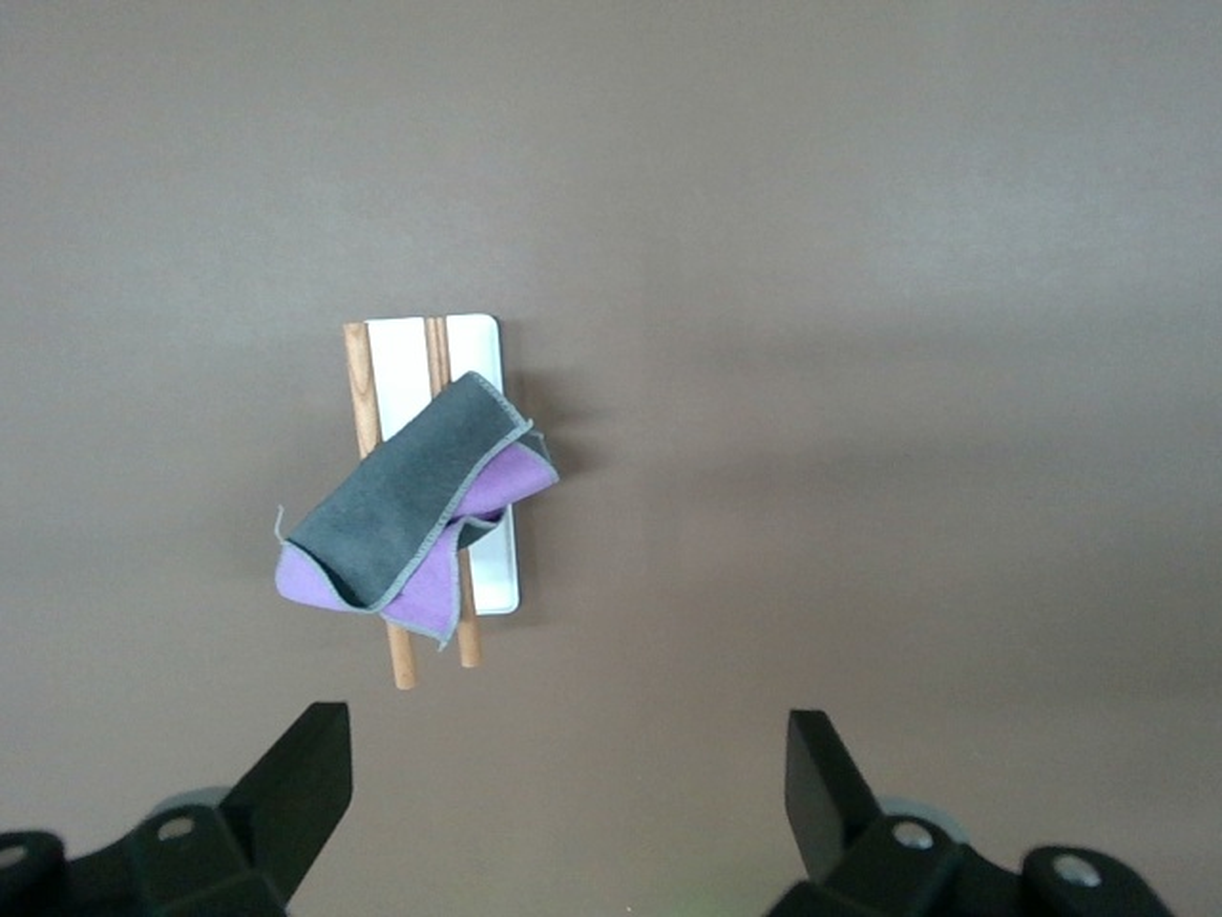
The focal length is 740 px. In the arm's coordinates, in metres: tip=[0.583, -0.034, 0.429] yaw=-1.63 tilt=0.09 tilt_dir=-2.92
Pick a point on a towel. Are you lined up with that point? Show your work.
Towel: at (375, 549)
Where the gripper would land: (590, 450)
Gap right in the image: about -0.129 m
Gap up in the image: about -0.034 m
Image right, in the arm's axes = (cos(yaw), sin(yaw)) = (cos(-1.63), sin(-1.63)) = (-0.059, -0.998)
Image up, in the arm's axes = (-sin(yaw), cos(yaw)) = (0.998, -0.059)
Move = gap right * image right + gap up * image up = -0.129 * (-0.059, -0.998) + (-0.034) * (0.998, -0.059) = (-0.026, 0.131) m
Target = tip + move = (0.583, -0.034) + (-0.026, 0.131) = (0.557, 0.097) m
Length of the move = sqrt((-0.026)^2 + 0.131^2) = 0.134 m
Lined up (within 0.02 m)? 0.134 >= 0.02, so no
